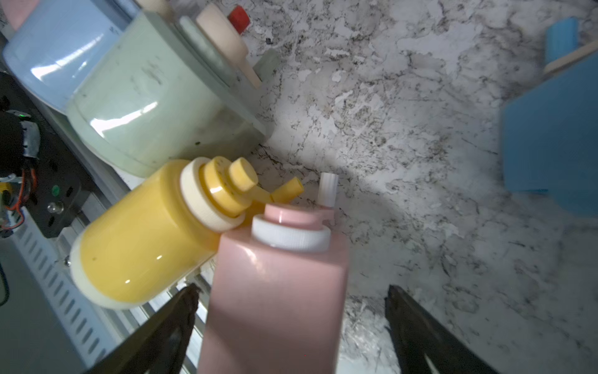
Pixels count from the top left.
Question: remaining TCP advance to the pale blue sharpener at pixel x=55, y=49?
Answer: Approx. 5cm.

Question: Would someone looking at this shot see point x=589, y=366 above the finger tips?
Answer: No.

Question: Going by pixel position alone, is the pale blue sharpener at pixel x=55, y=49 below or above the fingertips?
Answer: The pale blue sharpener at pixel x=55, y=49 appears above the fingertips in the 2D image.

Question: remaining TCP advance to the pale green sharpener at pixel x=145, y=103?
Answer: Approx. 3cm.

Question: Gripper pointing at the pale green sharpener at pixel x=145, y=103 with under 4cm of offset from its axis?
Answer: no

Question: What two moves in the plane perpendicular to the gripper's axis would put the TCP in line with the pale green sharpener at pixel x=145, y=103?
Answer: You'd move 6cm to the left and 8cm up.

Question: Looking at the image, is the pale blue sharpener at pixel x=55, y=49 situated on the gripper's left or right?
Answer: That's left.

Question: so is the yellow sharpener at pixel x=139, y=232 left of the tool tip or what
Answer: yes

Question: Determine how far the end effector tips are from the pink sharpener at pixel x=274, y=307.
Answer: 2cm from the fingertips.

